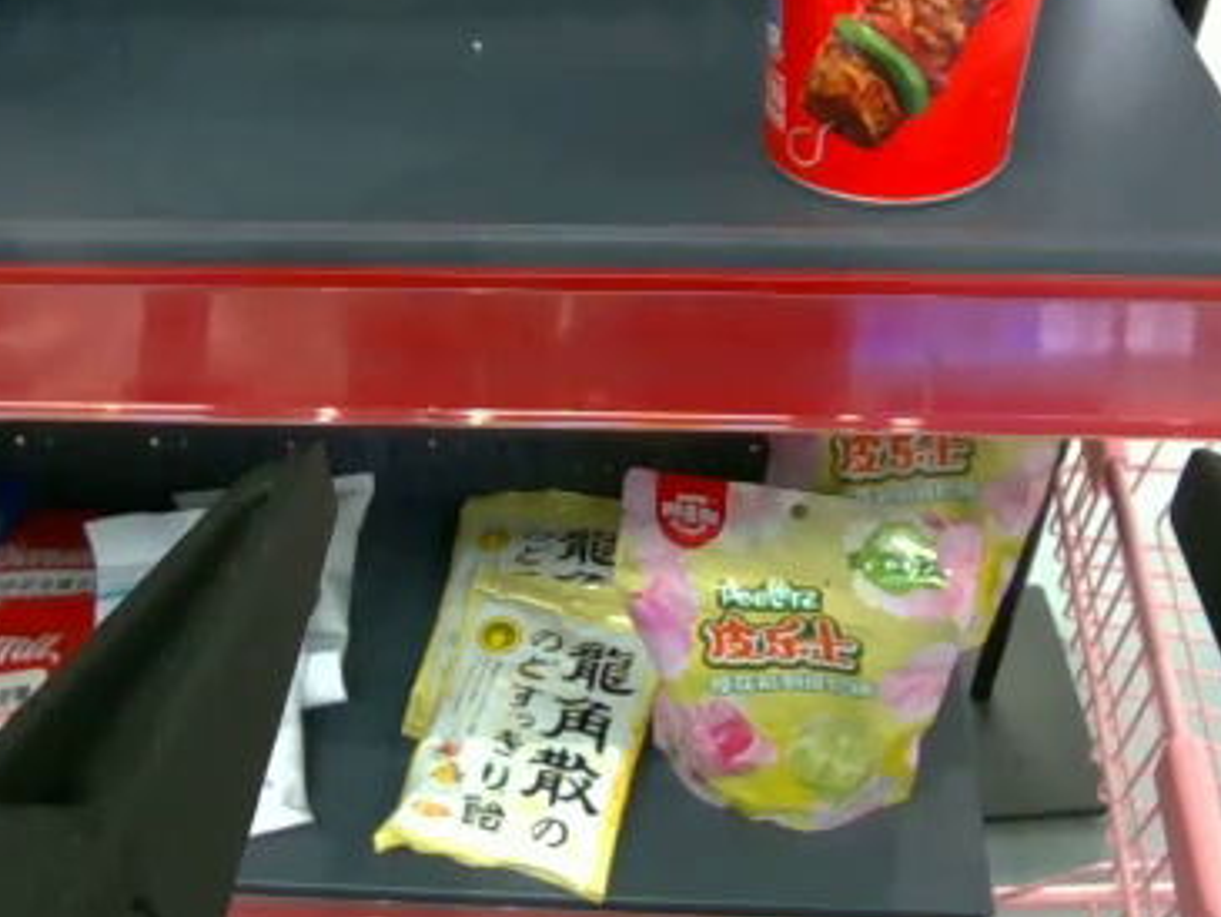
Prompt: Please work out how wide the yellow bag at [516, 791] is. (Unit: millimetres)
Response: 124 mm

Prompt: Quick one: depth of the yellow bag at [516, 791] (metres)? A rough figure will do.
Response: 0.62 m

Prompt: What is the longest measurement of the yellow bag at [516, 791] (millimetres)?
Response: 180 mm

